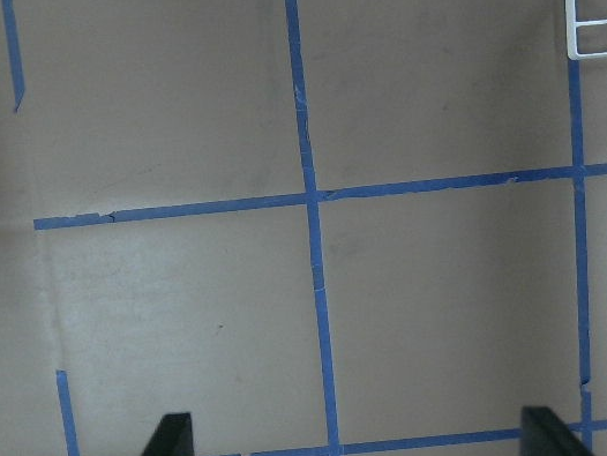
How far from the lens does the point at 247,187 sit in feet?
1.57

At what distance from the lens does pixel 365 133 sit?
470mm

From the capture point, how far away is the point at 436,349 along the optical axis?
492mm

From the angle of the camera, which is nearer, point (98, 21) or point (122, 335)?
point (98, 21)

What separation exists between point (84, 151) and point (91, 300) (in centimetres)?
13.4

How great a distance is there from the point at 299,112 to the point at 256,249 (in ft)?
0.42

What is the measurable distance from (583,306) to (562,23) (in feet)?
0.82

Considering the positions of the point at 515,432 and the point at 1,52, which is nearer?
the point at 1,52

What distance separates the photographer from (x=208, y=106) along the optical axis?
1.540 ft

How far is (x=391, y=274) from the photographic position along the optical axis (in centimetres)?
48.4

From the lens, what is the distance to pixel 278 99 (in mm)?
468

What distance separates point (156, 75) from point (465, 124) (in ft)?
0.89

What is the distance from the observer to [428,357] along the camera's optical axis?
1.616 ft

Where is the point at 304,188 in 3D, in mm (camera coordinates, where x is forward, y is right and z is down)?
(476, 1, -35)

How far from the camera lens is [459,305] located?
48.6 cm

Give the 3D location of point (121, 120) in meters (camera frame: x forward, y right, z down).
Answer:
(0.472, -0.159, -0.094)

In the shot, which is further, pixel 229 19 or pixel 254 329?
pixel 254 329

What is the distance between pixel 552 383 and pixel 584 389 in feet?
0.10

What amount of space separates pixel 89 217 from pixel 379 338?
0.28m

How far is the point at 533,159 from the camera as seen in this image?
0.47 metres

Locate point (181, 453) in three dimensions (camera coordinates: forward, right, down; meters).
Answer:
(0.134, -0.030, 0.056)
